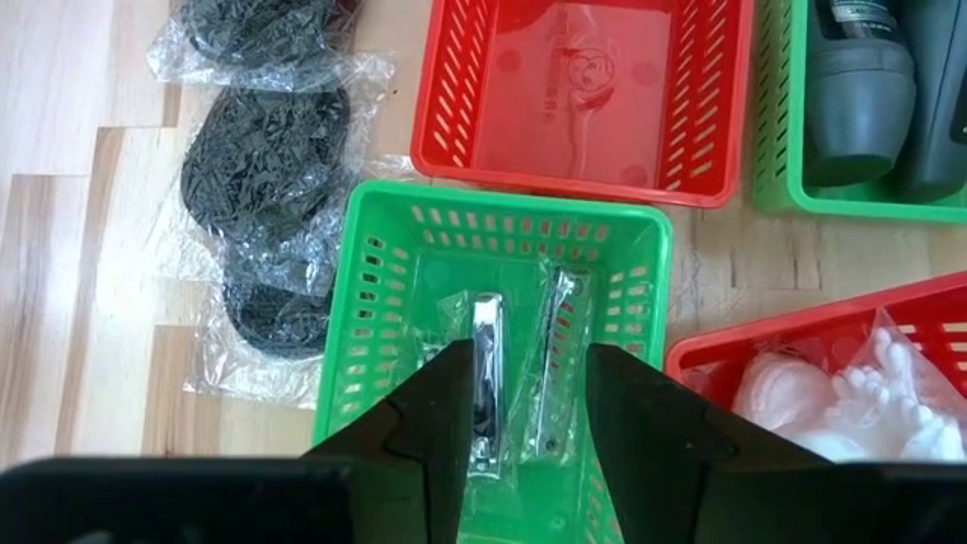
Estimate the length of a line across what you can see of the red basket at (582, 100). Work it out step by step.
Actual span ≈ 11.3 cm
Edges: (422, 80), (744, 105)
Apparent span = sqrt((744 - 422)^2 + (105 - 80)^2) = 323 px
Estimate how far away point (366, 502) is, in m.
0.040
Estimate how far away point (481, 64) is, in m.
0.228
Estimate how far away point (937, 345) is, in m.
0.178
